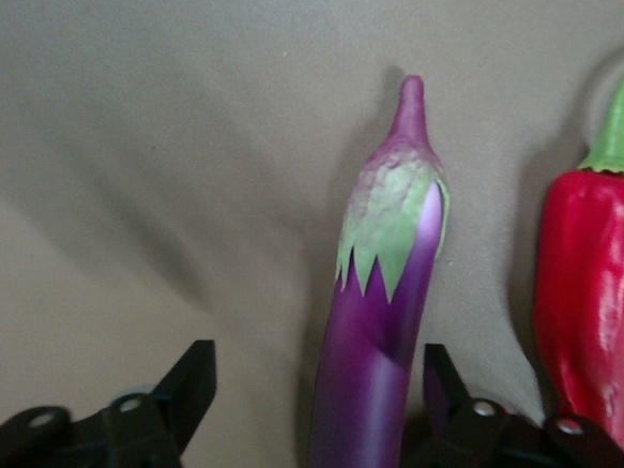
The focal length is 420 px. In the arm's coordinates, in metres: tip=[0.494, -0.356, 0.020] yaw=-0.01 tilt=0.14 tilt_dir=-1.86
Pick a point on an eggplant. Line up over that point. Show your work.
Eggplant: pixel (375, 351)
Spot straight below the gripper: (319, 372)
Error right in the image: about 0.022 m
Error up in the image: about 0.018 m
Image right, in the arm's axes = (cos(yaw), sin(yaw)) = (cos(-0.01), sin(-0.01)) = (1.000, -0.010)
Image up, in the arm's axes = (-sin(yaw), cos(yaw)) = (0.010, 1.000)
Move = error right * image right + error up * image up = 0.022 * (1.000, -0.010) + 0.018 * (0.010, 1.000) = (0.022, 0.018) m
Target = tip + move = (0.494, -0.356) + (0.022, 0.018) = (0.516, -0.338) m
Length of the move = sqrt(0.022^2 + 0.018^2) = 0.028 m
Lined up already (within 0.02 m)? 0.028 >= 0.02, so no
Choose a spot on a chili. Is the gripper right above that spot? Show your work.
Chili: pixel (599, 297)
Spot straight below the gripper: (319, 372)
Error right in the image: about 0.100 m
Error up in the image: about 0.035 m
Image right, in the arm's axes = (cos(yaw), sin(yaw)) = (cos(-0.01), sin(-0.01)) = (1.000, -0.010)
Image up, in the arm's axes = (-sin(yaw), cos(yaw)) = (0.010, 1.000)
Move = error right * image right + error up * image up = 0.100 * (1.000, -0.010) + 0.035 * (0.010, 1.000) = (0.100, 0.034) m
Target = tip + move = (0.494, -0.356) + (0.100, 0.034) = (0.594, -0.322) m
Length of the move = sqrt(0.100^2 + 0.034^2) = 0.106 m
Lined up (within 0.02 m)? 0.106 >= 0.02, so no
